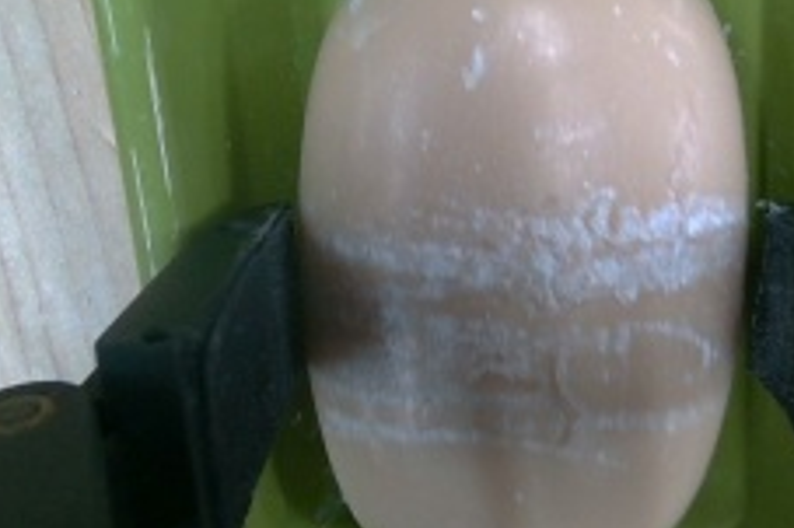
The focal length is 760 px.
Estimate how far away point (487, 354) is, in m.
0.07
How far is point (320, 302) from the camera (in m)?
0.08
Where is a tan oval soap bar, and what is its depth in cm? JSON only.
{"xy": [526, 190], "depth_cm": 7.0}
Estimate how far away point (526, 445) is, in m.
0.08
